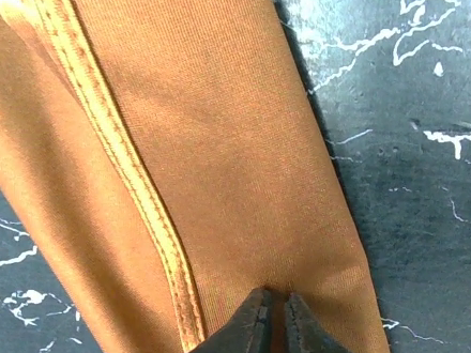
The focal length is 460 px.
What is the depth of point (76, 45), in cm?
13.3
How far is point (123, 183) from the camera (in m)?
0.148
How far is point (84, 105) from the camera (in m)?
0.140
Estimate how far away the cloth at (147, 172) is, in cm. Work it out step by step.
Real size ~ 9.9 cm
Opposite edges: (22, 219), (311, 113)
Size in the image = sqrt((311 - 22)**2 + (219 - 113)**2) = 308 px
Distance from the camera = focal length * real size / size in the image = 460 * 9.9 / 308 = 14.8 cm
